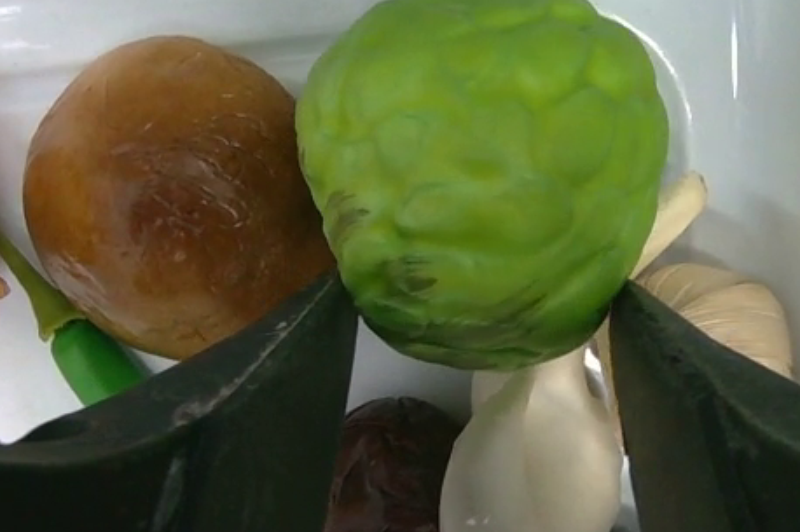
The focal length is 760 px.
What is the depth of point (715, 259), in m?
0.19
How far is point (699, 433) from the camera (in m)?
0.08
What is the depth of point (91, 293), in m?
0.17
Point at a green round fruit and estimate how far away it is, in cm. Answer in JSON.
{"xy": [484, 115], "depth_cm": 11.4}
